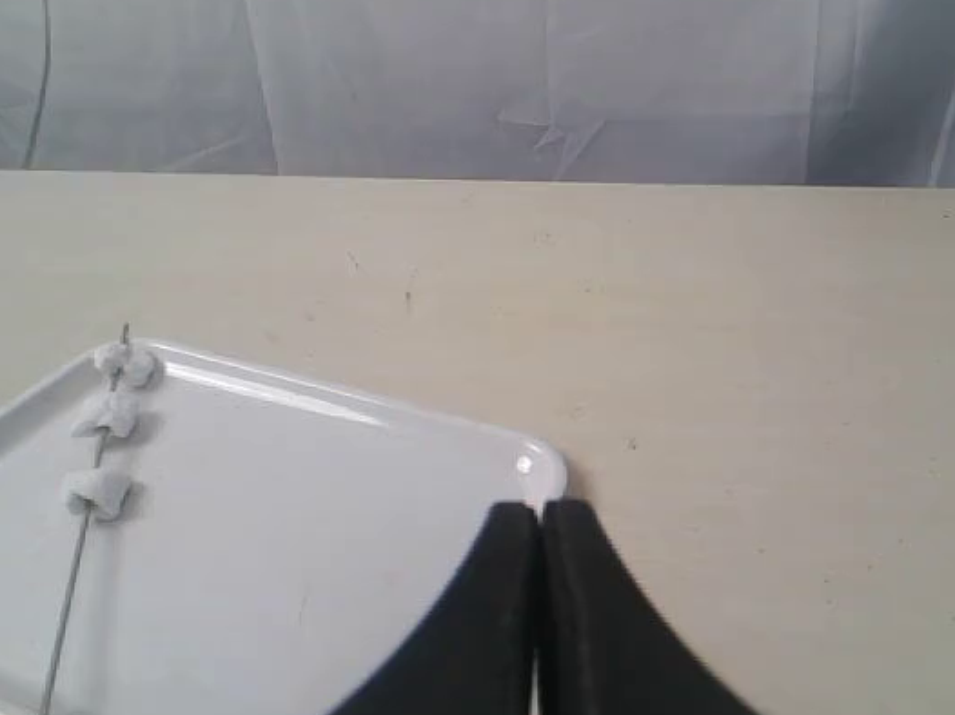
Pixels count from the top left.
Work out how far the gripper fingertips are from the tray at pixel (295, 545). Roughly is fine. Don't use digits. Ten inches.
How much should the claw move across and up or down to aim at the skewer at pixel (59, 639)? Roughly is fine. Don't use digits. Left seven inches; down six inches.
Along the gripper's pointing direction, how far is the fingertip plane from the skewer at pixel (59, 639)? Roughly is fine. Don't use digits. Six inches.
